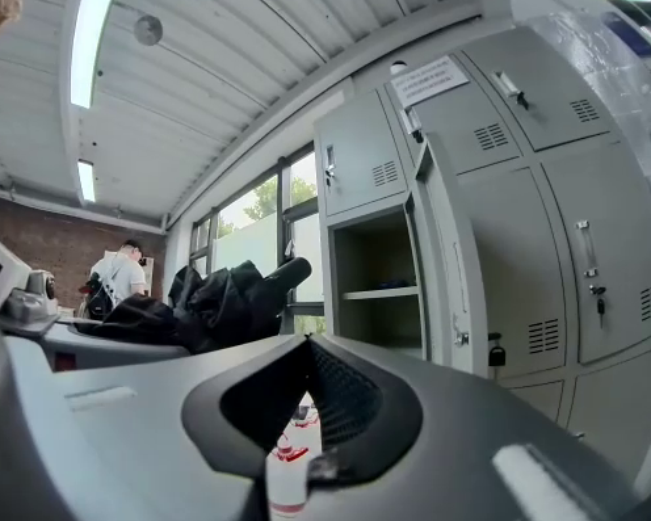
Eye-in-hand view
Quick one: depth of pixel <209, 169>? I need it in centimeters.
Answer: 214.0 centimeters
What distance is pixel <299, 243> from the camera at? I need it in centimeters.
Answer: 164.8 centimeters
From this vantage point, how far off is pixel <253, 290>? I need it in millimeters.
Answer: 169 millimeters
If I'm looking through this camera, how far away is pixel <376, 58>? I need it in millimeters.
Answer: 943 millimeters
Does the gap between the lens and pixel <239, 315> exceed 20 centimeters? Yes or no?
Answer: no
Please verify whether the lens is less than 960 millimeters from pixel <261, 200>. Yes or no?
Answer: no
